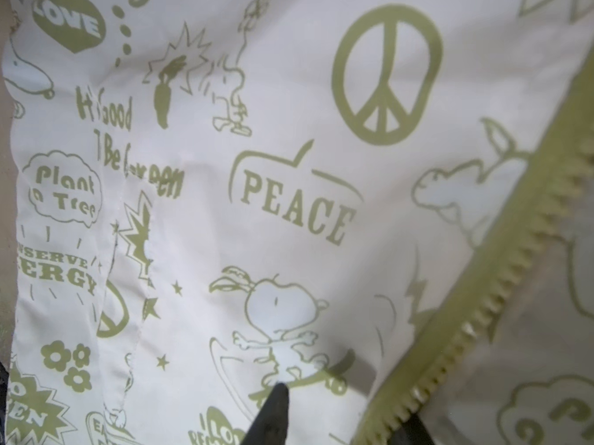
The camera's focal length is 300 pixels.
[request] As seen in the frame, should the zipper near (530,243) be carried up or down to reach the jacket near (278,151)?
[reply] up
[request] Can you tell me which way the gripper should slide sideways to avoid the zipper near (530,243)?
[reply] left
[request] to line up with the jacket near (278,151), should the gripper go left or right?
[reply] left
